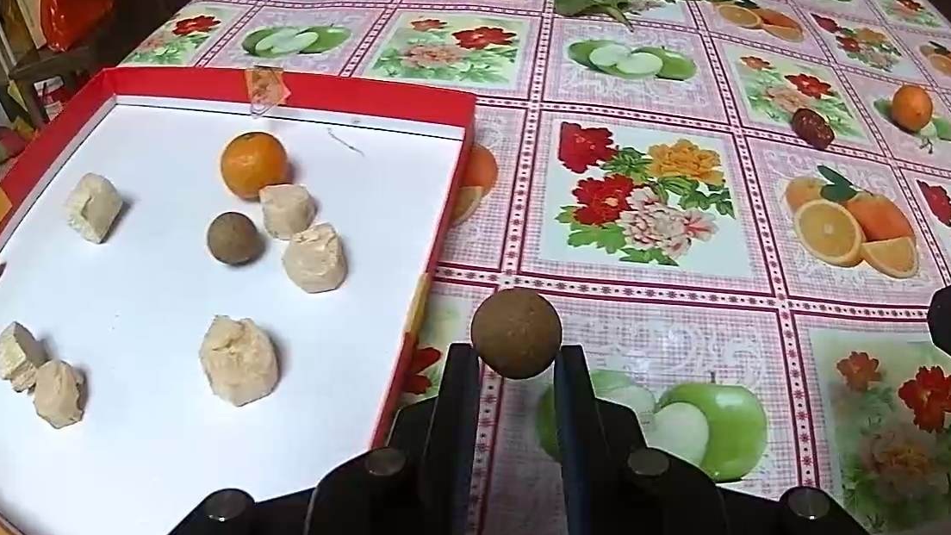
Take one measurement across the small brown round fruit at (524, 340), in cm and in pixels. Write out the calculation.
Real size ≈ 2.1 cm
Opposite edges: (484, 300), (549, 365)
Size in the image = √((549 − 484)² + (365 − 300)²) = 92 px
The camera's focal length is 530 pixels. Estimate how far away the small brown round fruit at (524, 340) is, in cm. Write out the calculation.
Distance = focal length × real size ÷ size in the image = 530 × 2.1 ÷ 92 = 12.1 cm
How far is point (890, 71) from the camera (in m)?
0.379
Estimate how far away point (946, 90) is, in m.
0.362
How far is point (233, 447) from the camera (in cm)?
15.5
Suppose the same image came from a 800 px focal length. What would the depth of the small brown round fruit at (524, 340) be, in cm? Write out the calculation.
Distance = focal length × real size ÷ size in the image = 800 × 2.1 ÷ 92 = 18.3 cm
